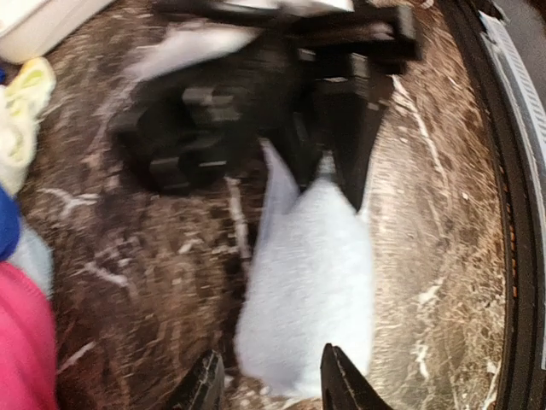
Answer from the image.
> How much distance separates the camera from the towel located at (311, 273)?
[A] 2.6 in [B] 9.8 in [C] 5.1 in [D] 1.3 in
[C] 5.1 in
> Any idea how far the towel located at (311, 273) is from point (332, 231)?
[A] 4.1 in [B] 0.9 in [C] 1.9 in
[B] 0.9 in
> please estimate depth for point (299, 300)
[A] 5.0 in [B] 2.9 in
[A] 5.0 in
